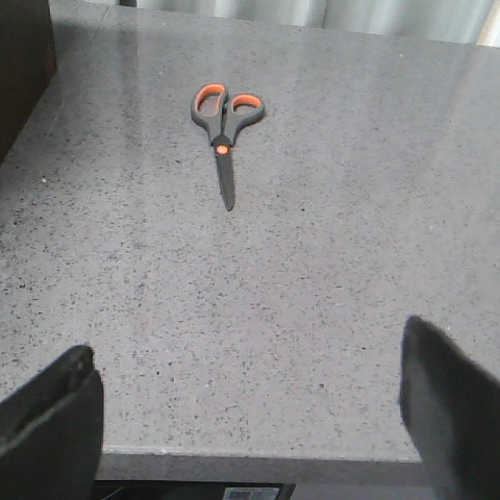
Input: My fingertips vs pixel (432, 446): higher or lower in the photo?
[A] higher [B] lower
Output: [A] higher
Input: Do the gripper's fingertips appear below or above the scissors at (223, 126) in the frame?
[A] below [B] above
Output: [A] below
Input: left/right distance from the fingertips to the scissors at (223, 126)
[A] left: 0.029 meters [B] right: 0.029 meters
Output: [A] left: 0.029 meters
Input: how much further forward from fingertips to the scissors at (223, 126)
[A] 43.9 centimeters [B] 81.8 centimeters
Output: [A] 43.9 centimeters
